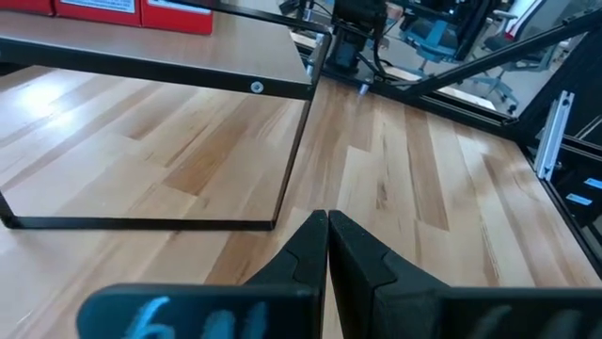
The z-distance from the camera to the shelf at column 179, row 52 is 18 centimetres.
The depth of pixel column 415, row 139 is 48 centimetres.
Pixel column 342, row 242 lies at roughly 8 centimetres from the camera.
